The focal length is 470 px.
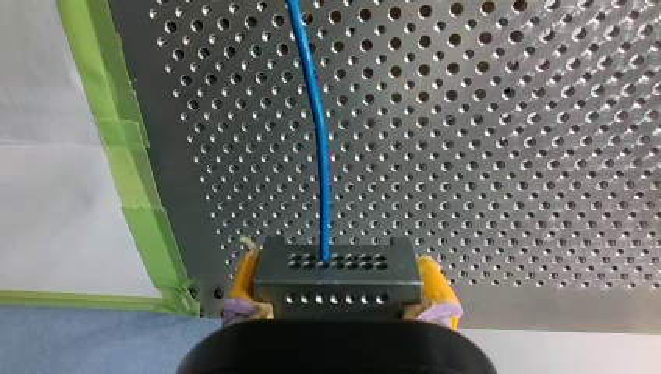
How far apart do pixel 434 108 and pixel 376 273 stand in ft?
0.861

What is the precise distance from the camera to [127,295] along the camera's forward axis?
1.768 ft

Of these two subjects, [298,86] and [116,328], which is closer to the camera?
[298,86]

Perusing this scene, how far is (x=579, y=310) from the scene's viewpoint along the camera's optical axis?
45.7cm

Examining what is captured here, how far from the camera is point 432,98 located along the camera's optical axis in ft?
1.143

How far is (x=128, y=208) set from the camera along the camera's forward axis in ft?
1.471

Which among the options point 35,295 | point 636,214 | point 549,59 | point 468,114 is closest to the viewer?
point 549,59

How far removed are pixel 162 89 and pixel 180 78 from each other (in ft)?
0.061

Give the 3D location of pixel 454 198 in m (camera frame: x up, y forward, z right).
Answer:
(0.001, 0.398, 0.104)

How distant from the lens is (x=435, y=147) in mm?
371

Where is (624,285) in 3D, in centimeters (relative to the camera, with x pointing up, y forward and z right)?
(-7.9, 43.2, 26.7)

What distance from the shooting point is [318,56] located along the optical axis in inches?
13.36

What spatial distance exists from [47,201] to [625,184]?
0.521m

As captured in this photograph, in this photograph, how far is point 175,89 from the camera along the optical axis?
1.211ft

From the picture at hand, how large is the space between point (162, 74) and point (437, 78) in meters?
0.208

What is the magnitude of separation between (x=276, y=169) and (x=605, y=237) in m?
0.287

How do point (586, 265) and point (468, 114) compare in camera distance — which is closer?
point (468, 114)

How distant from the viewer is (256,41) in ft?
1.110

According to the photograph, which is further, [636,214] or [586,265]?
[586,265]

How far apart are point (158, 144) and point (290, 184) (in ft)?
0.386

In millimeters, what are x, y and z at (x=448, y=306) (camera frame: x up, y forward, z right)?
(-26, 116, 29)

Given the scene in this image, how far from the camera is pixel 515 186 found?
383 mm

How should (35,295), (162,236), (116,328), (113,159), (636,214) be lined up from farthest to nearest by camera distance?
(116,328), (35,295), (162,236), (113,159), (636,214)
